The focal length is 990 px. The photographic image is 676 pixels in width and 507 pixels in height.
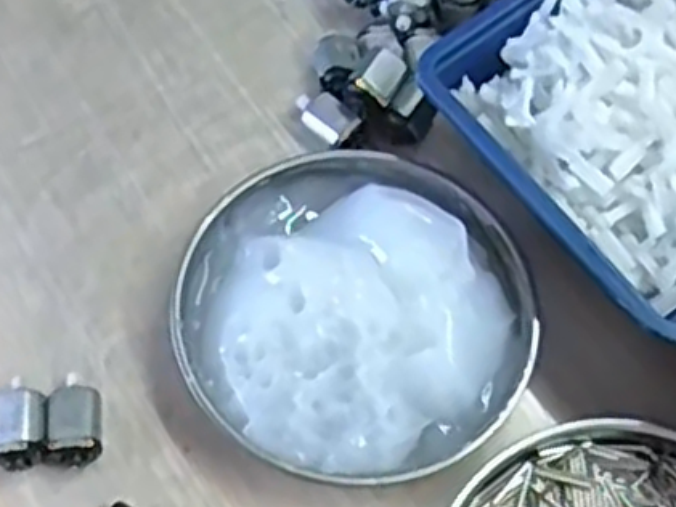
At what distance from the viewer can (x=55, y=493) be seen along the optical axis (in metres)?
0.35

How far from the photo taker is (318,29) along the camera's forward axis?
0.45 metres

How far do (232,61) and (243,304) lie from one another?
5.24 inches

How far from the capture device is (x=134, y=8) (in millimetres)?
460

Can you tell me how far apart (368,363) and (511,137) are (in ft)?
0.34

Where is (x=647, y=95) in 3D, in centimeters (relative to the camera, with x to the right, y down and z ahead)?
(11.1, -5.7, 36.3)

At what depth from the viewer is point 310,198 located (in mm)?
407

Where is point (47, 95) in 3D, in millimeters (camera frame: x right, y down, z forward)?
(-130, -71, 437)

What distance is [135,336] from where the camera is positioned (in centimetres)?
38.5

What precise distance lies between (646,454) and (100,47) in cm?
28.8

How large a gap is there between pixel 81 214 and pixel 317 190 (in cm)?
9.9

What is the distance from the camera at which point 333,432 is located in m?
0.35

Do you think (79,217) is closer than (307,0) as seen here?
Yes

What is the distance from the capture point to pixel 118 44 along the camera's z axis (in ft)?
1.48

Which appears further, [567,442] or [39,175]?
[39,175]

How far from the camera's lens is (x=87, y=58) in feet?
1.47

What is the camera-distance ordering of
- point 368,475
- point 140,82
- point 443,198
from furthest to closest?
1. point 140,82
2. point 443,198
3. point 368,475

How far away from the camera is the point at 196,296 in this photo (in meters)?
0.38

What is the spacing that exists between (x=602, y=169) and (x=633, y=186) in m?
0.01

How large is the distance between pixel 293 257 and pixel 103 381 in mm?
87

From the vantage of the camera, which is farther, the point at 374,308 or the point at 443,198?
the point at 443,198

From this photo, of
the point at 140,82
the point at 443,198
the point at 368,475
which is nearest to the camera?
the point at 368,475

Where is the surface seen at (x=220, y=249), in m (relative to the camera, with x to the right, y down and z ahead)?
(-0.047, -0.002, 0.393)
